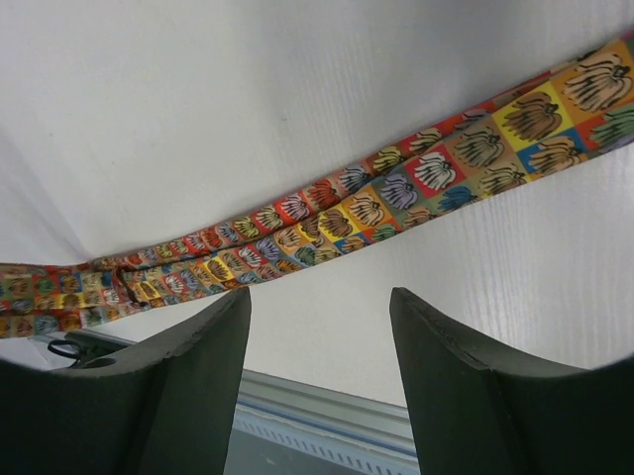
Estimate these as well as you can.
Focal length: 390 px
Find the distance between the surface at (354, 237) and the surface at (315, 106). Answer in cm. 8.2
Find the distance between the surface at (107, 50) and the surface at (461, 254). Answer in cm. 27.5
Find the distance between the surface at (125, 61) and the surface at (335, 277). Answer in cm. 21.4
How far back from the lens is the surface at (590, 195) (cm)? 17.9
